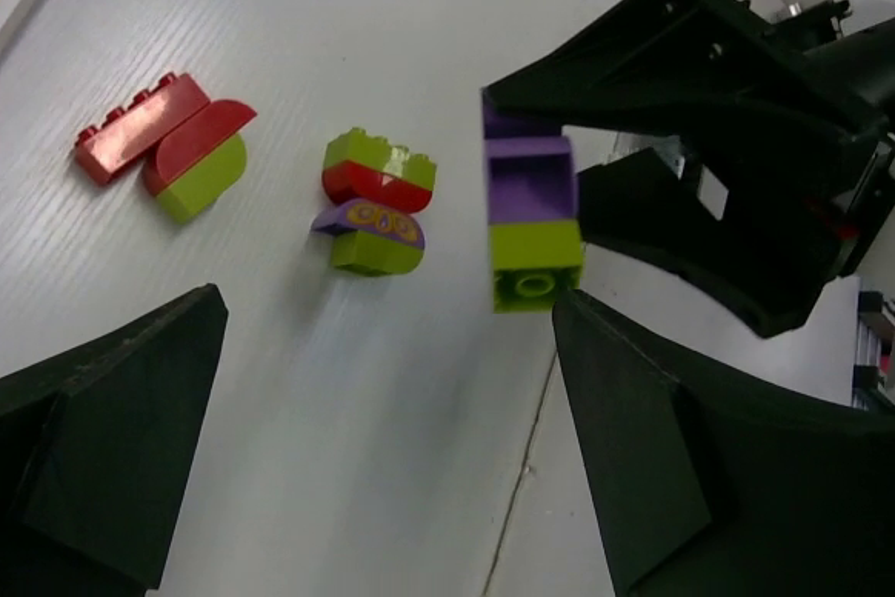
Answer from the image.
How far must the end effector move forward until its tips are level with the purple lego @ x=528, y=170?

Something like 8.0cm.

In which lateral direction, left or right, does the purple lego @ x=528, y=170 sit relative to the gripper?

Pretty sure it's right.

